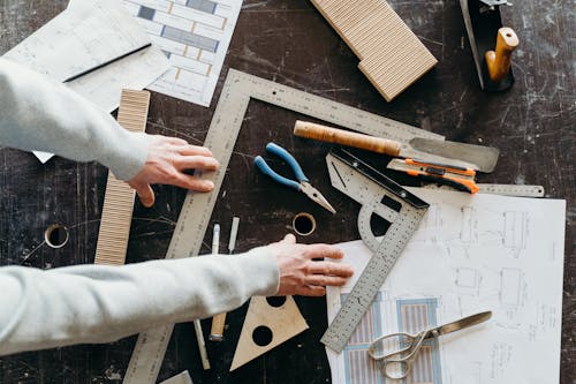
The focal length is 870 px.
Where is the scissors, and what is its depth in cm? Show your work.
Position in the image: (412, 344)
Opposite edges: (376, 360), (491, 311)
Span in pixels = sqrt((491 - 376)^2 + (360 - 311)^2) = 125 px
Physical span ≈ 21.7 cm
Distance = focal length * physical span / span in pixels = 870 * 21.7 / 125 = 151.0 cm
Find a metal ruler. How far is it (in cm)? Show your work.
Position in the image: (224, 152)
Opposite edges: (124, 381), (309, 95)
Span in pixels = sqrt((309 - 124)^2 + (381 - 95)^2) = 341 px
Physical span ≈ 60.7 cm
Distance = focal length * physical span / span in pixels = 870 * 60.7 / 341 = 154.9 cm
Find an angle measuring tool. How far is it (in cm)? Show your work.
Position in the image: (385, 249)
Opposite edges: (341, 351), (378, 173)
Span in pixels = sqrt((378 - 341)^2 + (351 - 173)^2) = 182 px
Physical span ≈ 32.0 cm
Distance = focal length * physical span / span in pixels = 870 * 32.0 / 182 = 153.0 cm
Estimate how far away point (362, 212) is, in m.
1.526
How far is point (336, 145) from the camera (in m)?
1.543
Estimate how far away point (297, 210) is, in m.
1.536
